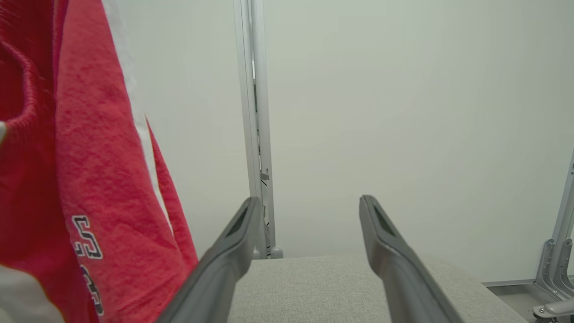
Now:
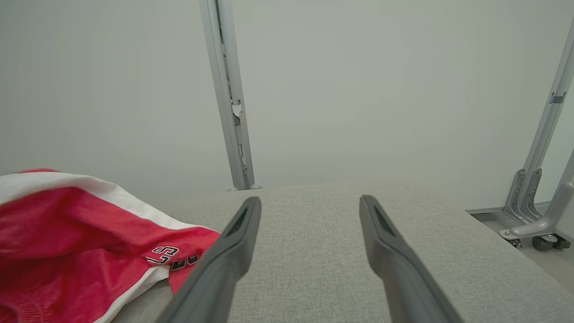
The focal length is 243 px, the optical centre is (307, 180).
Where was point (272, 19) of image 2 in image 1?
[301, 99]
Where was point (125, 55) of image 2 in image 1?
[171, 125]
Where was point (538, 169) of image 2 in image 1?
[567, 239]
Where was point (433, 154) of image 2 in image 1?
[455, 222]
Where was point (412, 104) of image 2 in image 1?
[431, 174]
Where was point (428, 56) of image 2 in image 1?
[445, 130]
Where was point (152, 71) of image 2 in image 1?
[193, 140]
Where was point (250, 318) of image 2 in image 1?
out of view
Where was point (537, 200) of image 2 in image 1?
[570, 272]
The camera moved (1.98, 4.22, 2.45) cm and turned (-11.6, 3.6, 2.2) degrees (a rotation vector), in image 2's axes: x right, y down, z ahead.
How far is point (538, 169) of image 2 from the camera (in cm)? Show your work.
Match in image 1: (567, 239)
Lens distortion: too large to triangulate
Estimated depth ≈ 84.1 cm
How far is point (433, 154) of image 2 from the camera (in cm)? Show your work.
Match in image 1: (455, 222)
Lens distortion: small
Without the rotation = (455, 222) rotated by (11.6, -3.6, -2.2) degrees = (434, 167)
Parallax in y = 167 - 154 = 13 px
Pixels from centre = 167 - 180 = -13 px
Depth = (focal length · move down - pixels from centre · move ahead) / parallax = (243 · 4.22 - (-13) · 2.45) / 13 = (1025.46 - (-31.85)) / 13 = 1057.31 / 13 = 81.3 cm
